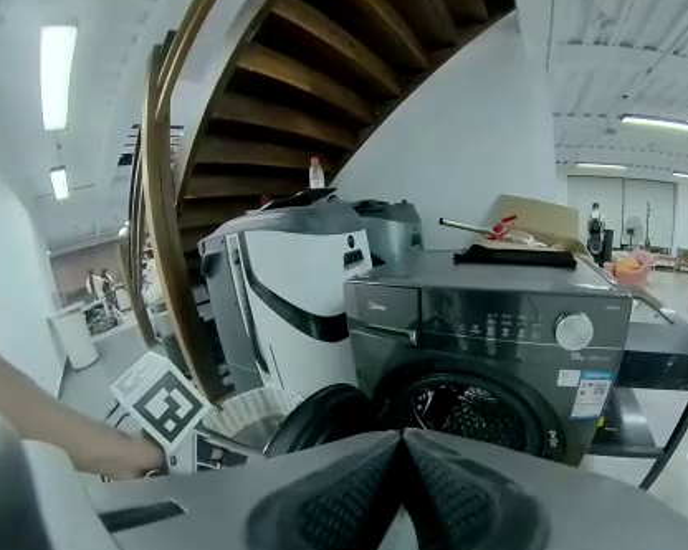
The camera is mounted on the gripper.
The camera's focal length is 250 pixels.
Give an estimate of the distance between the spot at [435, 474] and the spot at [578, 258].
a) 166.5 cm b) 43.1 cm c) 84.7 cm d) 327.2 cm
c
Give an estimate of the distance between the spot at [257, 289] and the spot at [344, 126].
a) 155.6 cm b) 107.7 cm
a
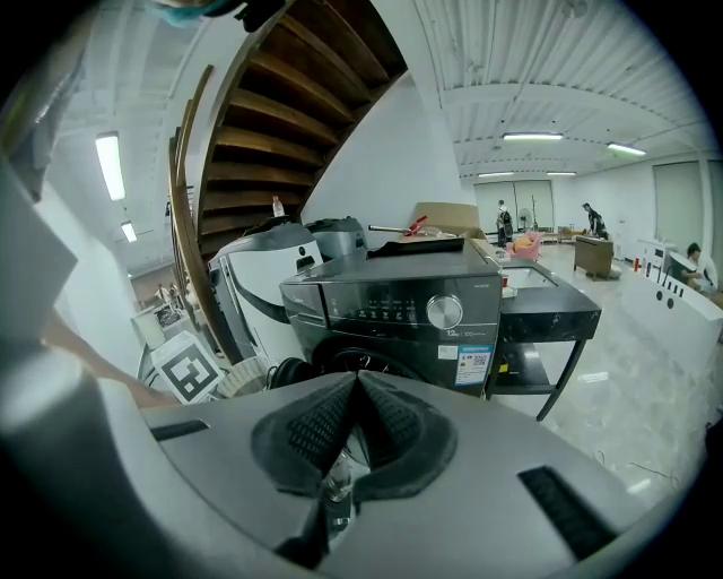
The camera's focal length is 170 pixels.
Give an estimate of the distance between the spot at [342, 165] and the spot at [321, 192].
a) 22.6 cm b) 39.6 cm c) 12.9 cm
b
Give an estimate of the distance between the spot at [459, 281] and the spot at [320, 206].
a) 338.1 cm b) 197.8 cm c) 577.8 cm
b
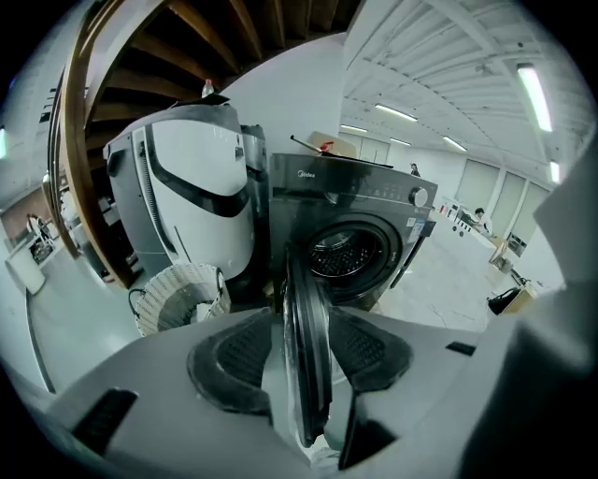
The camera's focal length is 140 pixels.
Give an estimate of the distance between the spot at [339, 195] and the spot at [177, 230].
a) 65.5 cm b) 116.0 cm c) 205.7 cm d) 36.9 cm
a
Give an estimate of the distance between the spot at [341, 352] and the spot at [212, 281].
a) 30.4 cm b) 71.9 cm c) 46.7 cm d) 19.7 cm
b
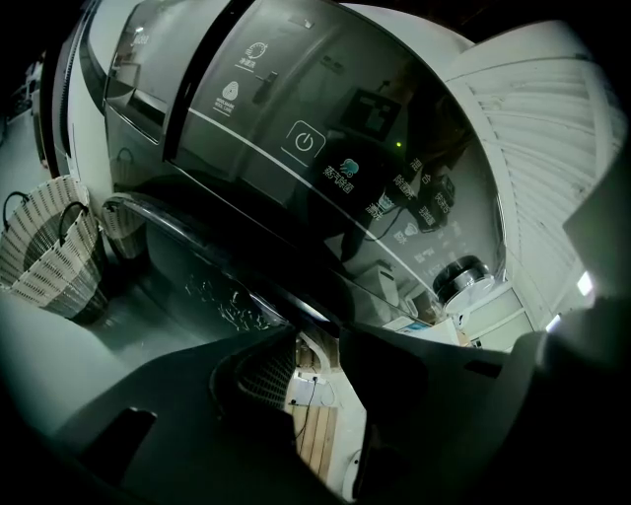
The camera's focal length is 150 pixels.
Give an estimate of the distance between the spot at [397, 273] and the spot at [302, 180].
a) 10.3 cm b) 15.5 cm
a
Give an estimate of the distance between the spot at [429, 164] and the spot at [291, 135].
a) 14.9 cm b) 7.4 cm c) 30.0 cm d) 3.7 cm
b
